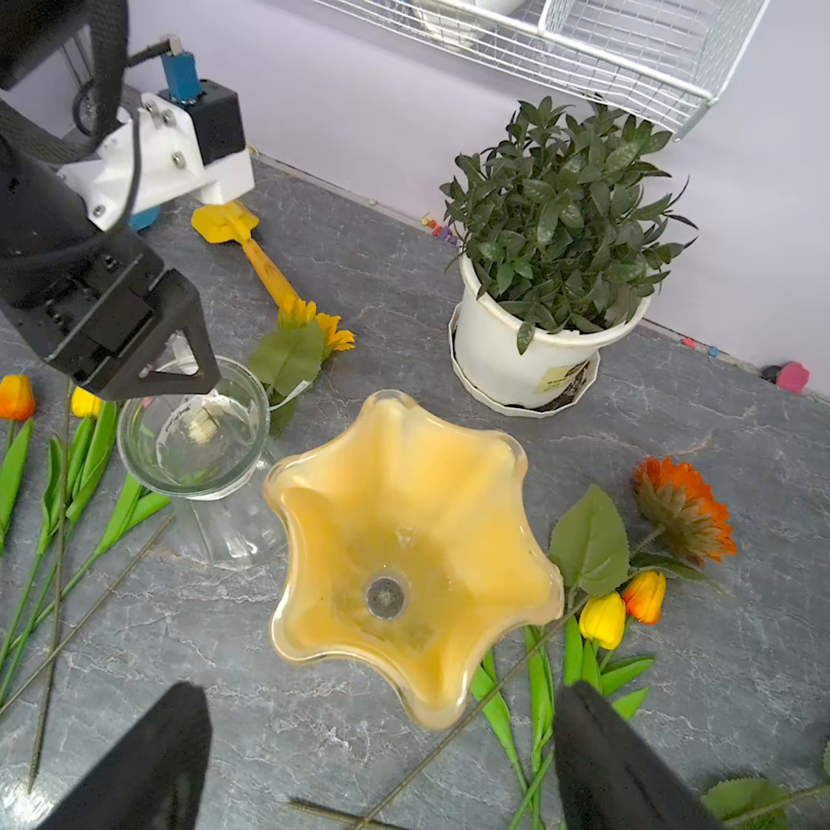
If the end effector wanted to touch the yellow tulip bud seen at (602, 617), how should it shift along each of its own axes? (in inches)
The fingertips will meet the yellow tulip bud seen at (602, 617) after a gripper-frame move of 7.4 in to the right, 9.2 in down and 9.9 in forward.

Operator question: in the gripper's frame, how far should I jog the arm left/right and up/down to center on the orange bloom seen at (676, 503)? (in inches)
To center the orange bloom seen at (676, 503) on the tool axis, the gripper moves 10.3 in to the right and 6.4 in down.

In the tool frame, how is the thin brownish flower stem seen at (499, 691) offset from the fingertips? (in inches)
Go 3.9 in to the right, 10.7 in down and 8.4 in forward.

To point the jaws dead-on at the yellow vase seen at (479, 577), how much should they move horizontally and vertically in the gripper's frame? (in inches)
To line the gripper up with the yellow vase seen at (479, 577) in its own frame, it should move 2.2 in to the right and 4.1 in down.

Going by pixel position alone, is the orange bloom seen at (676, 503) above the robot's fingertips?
Yes.

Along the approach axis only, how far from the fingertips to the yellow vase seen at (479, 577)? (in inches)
Close to 6.0 in.

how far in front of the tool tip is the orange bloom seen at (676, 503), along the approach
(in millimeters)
I'd say 305 mm.

